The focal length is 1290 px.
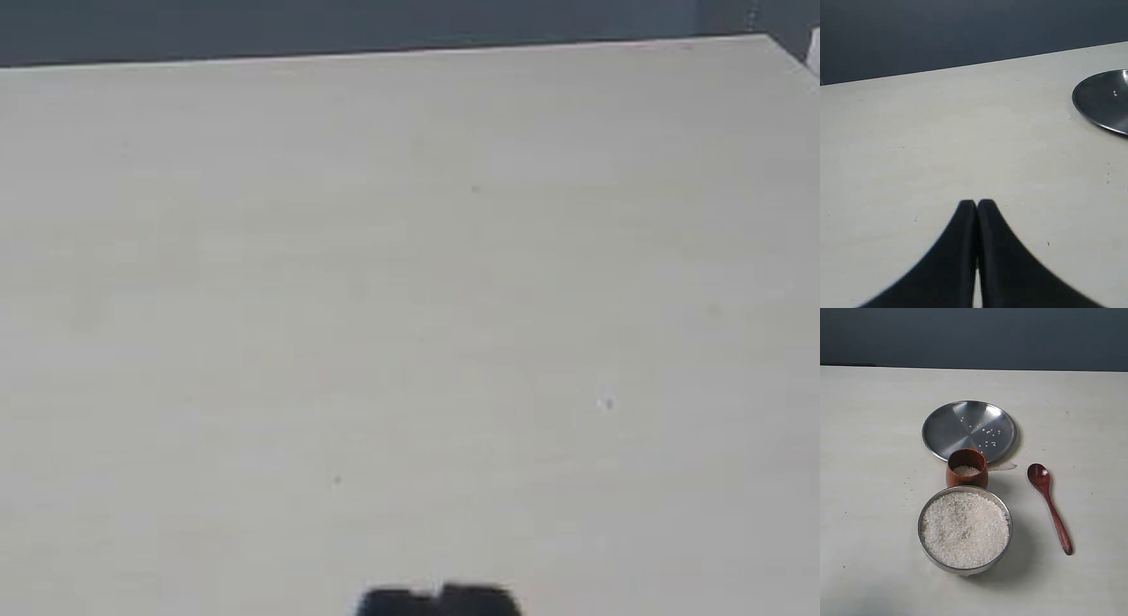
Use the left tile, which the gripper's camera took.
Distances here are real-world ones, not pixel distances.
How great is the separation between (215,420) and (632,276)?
175 millimetres

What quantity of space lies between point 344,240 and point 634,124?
173 millimetres

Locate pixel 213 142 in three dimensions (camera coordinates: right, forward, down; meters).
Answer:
(-0.088, 0.582, -0.074)

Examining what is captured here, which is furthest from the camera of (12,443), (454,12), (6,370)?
(454,12)

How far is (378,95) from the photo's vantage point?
629 mm

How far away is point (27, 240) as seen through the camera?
1.666ft

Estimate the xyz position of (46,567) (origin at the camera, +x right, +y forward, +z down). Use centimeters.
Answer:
(-10.1, 36.0, 7.2)

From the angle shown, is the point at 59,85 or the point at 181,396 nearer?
the point at 181,396

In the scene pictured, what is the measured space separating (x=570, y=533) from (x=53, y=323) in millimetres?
201

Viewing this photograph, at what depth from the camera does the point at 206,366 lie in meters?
0.441

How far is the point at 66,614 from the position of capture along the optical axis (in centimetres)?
34.7

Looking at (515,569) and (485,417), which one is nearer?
(515,569)

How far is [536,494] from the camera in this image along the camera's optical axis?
390 millimetres

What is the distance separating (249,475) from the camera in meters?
0.394

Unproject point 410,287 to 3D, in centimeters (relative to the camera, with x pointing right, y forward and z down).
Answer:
(0.0, 48.6, -0.8)

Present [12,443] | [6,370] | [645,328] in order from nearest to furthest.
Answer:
[12,443], [6,370], [645,328]

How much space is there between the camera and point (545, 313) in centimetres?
47.3

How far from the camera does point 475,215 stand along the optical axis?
0.531 m

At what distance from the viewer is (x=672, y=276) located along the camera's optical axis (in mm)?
496

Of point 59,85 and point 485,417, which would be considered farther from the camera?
point 59,85

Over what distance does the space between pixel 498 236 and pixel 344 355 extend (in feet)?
0.331

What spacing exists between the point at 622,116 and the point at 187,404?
287mm

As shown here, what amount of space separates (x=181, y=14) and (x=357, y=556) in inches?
23.86
